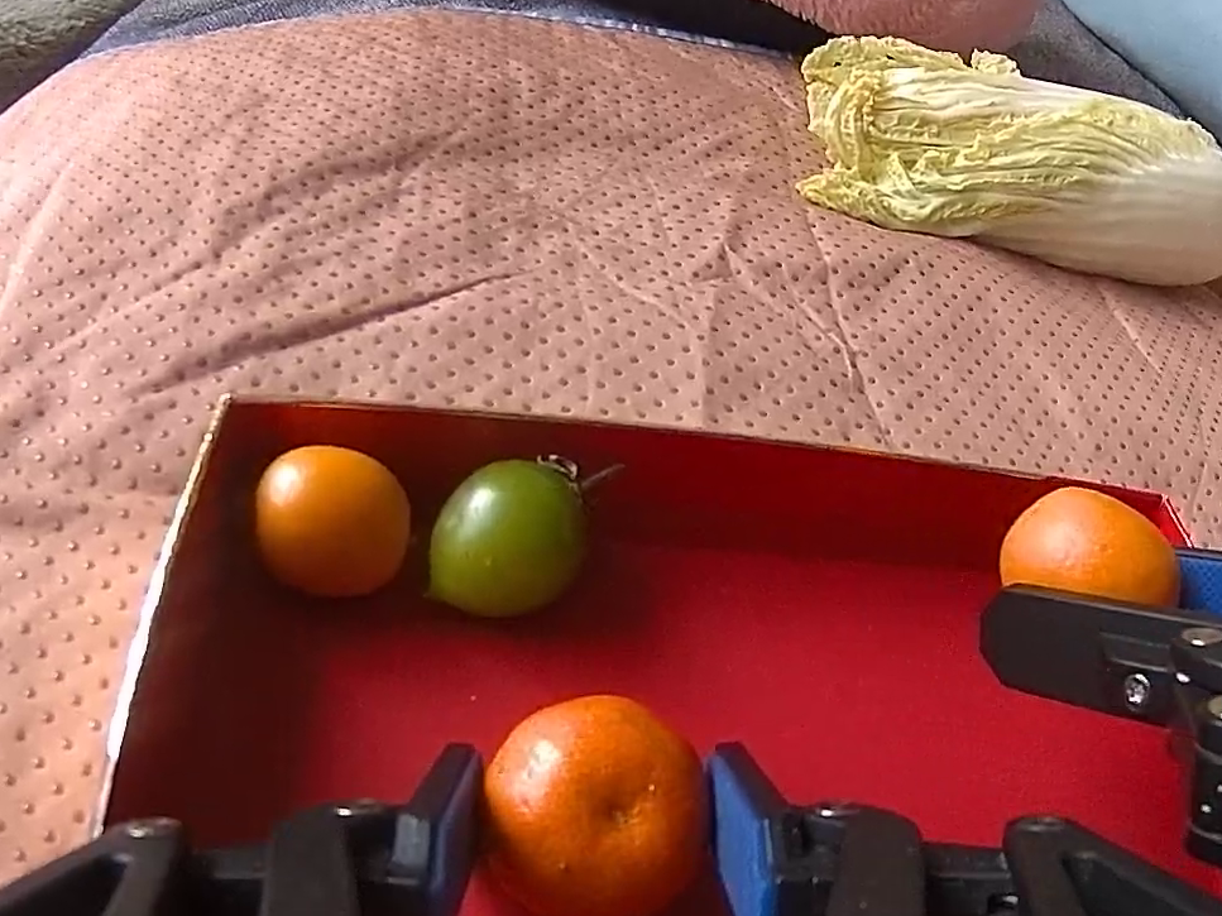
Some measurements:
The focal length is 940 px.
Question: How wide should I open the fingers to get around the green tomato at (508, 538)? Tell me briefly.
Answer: 0.031 m, roughly.

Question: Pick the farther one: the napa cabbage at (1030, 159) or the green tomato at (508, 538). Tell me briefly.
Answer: I think the napa cabbage.

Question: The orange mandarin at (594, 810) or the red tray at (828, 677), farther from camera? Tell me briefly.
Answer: That's the red tray.

